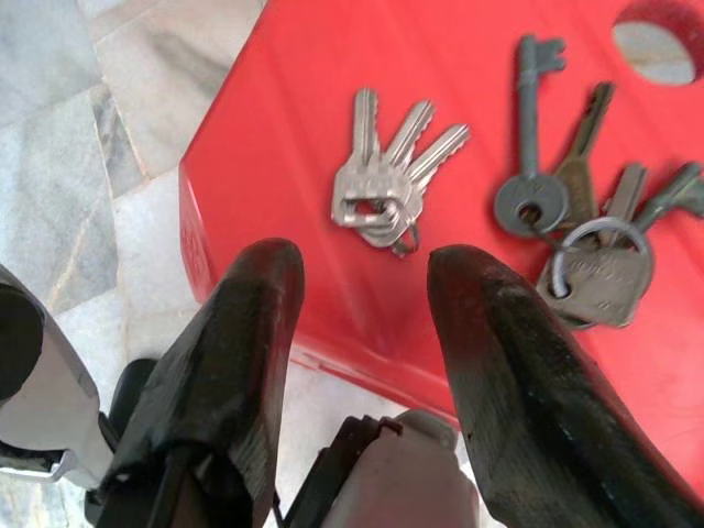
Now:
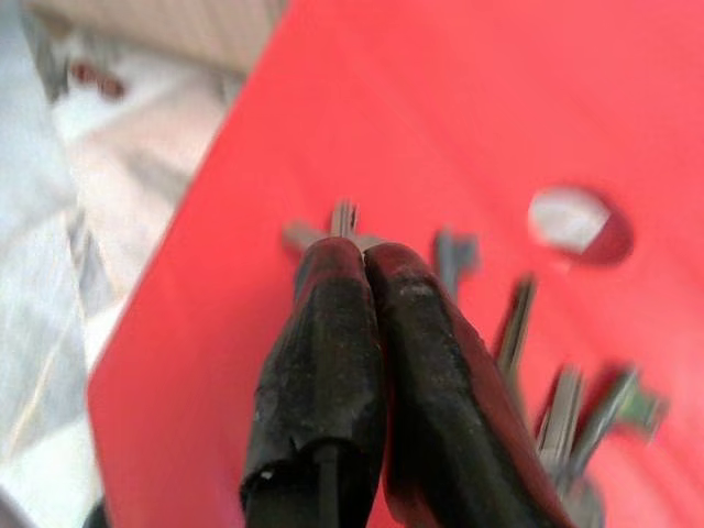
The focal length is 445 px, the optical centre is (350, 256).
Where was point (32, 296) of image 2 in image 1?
[61, 173]
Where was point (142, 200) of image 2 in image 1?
[169, 83]
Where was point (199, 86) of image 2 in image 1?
out of view
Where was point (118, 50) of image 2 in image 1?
out of view
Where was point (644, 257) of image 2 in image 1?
out of view
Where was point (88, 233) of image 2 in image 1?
[114, 115]
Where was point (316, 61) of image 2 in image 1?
out of view
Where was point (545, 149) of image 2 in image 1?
out of view
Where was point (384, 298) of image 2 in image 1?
on the gripper
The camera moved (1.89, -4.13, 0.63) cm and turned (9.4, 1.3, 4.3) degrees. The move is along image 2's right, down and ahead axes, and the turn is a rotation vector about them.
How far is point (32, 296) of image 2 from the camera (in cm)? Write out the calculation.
Same point in image 1: (61, 173)
Lens distortion: small
Corrected for the turn = (61, 173) rotated by (-9.4, -1.3, -4.3) degrees = (48, 268)
Shift in y = 268 − 296 = -28 px
Pixels from centre = 268 − 256 = 12 px
Depth = (focal length × move down − pixels from centre × move ahead) ÷ shift = (445 × (-4.13) − 12 × 0.63) ÷ (-28) = (-1837.85 − 7.56) ÷ (-28) = -1845.41 ÷ (-28) = 65.9 cm
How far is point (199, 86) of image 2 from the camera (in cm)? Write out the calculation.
Same point in image 1: out of view, so can't triangulate
Depth ≈ 78.9 cm
